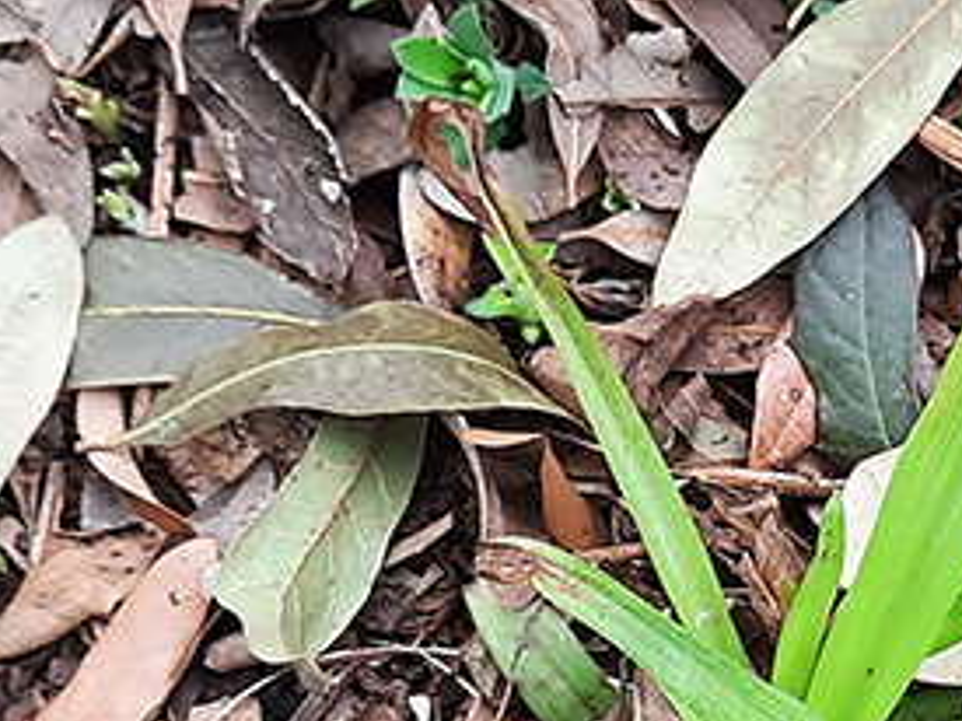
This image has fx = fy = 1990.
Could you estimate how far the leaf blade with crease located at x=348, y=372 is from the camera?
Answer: The distance between the lens and the leaf blade with crease located at x=348, y=372 is 36.4 centimetres.
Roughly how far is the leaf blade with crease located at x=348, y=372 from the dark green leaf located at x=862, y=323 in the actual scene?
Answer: Going straight from the leaf blade with crease located at x=348, y=372 to the dark green leaf located at x=862, y=323 covers 9.9 centimetres.
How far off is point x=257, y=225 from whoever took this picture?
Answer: Point x=257, y=225 appears at a camera distance of 38.7 centimetres.
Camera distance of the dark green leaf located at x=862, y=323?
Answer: Along the camera's viewing axis, the dark green leaf located at x=862, y=323 is 38.6 centimetres out.
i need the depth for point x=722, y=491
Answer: The distance from the camera to point x=722, y=491 is 38.5 centimetres.
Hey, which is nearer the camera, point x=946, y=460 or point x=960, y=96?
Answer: Between point x=960, y=96 and point x=946, y=460, the nearer to the camera turns out to be point x=946, y=460.
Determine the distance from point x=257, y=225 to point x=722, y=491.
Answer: A straight line from point x=257, y=225 to point x=722, y=491 would be 10.5 centimetres long.
